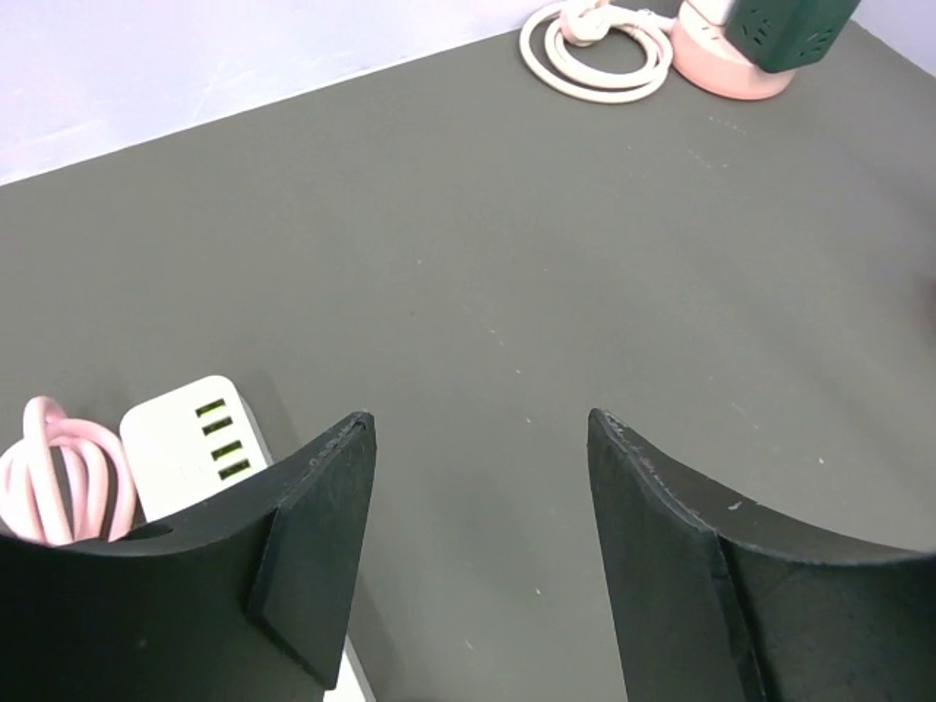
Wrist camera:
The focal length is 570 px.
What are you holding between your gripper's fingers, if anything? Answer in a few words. Nothing
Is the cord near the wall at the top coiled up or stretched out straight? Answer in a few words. Coiled up
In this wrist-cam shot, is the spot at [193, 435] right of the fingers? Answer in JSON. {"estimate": false}
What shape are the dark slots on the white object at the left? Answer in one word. Rectangular
